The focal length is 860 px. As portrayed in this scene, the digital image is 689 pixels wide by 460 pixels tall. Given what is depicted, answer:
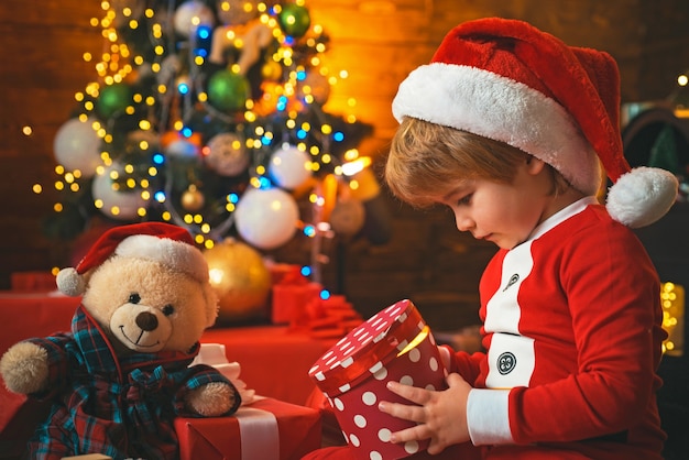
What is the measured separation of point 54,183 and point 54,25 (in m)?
0.54

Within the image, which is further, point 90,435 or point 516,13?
point 516,13

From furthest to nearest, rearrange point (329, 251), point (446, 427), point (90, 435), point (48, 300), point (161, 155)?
1. point (329, 251)
2. point (161, 155)
3. point (48, 300)
4. point (90, 435)
5. point (446, 427)

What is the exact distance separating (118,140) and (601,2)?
233 cm

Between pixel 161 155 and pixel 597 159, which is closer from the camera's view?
pixel 597 159

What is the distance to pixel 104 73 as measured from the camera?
2.77 metres

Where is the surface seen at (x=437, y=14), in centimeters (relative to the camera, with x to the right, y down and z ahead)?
(39, -89, 358)

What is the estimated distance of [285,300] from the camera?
257cm

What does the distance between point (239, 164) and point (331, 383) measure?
1480mm

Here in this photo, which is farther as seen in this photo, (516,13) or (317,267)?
(516,13)

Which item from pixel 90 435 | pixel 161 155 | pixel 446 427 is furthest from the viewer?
pixel 161 155

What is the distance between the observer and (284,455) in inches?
60.2

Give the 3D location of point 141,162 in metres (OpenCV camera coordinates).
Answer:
(-0.59, -0.20, 2.50)

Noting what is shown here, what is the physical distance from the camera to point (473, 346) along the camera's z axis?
2982 millimetres

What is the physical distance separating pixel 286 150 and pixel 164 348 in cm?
111

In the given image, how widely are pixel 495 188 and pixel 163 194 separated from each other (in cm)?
155

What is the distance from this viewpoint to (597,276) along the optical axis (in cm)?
109

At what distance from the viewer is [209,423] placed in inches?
57.8

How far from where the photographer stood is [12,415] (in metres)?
1.61

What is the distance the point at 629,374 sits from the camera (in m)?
1.05

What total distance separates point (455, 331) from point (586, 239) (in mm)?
2499

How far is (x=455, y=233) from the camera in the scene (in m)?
3.67

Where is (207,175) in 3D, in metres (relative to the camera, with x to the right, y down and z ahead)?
(-0.41, -0.16, 2.57)
